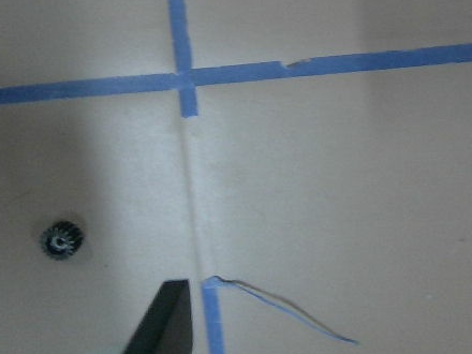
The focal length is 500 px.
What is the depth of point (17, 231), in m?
0.34
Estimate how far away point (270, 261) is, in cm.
33.3
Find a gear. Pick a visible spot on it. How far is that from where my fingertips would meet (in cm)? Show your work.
Where the fingertips would meet: at (339, 288), depth ≈ 16.0 cm
Gear: at (60, 241), depth ≈ 33.5 cm
Ahead = object depth − fingertip depth = 33.5 − 16.0 = 17.5 cm
Right of the fingertips ≈ -17.5 cm
Down from the fingertips ≈ 3.2 cm
Distance = √(ahead² + right² + down²) = √(17.5² + (-17.5)² + 3.2²) = 25.0 cm
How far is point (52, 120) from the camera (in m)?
0.32
